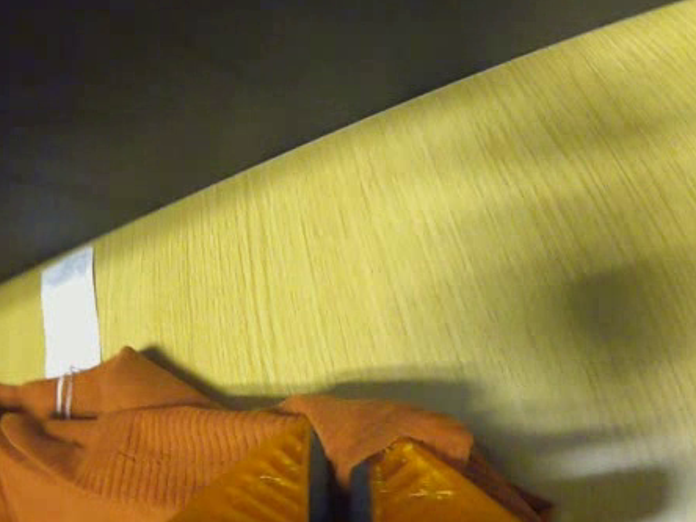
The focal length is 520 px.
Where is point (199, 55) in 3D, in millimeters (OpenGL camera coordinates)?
(-49, 76, -149)

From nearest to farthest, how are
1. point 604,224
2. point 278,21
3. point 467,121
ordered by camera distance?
1. point 278,21
2. point 604,224
3. point 467,121

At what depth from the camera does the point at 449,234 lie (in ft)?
0.688

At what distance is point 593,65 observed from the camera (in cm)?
21.4

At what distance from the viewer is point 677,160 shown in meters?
0.183

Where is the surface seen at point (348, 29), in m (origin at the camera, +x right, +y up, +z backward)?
(0.001, 0.093, -0.161)

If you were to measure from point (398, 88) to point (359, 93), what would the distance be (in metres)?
0.021

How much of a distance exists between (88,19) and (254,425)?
0.555 ft

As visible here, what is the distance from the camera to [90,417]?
8.80 inches

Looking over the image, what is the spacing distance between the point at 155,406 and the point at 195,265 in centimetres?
8.3

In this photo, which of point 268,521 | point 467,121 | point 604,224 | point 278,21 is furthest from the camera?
point 467,121

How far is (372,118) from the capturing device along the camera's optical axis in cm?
24.6

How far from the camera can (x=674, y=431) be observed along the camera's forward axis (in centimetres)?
14.5

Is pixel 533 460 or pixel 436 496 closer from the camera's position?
pixel 436 496

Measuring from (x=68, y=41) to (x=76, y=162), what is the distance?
0.078 m

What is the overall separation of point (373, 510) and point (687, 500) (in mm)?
130

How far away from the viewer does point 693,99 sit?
0.189 metres

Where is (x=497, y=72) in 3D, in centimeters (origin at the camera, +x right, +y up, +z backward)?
(7.7, 10.6, -23.1)

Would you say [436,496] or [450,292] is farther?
[450,292]

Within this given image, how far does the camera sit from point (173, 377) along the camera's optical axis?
22.0 cm

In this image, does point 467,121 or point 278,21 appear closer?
point 278,21

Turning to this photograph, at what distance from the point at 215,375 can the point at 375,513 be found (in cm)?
14.0

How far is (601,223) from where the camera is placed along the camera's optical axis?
187 millimetres
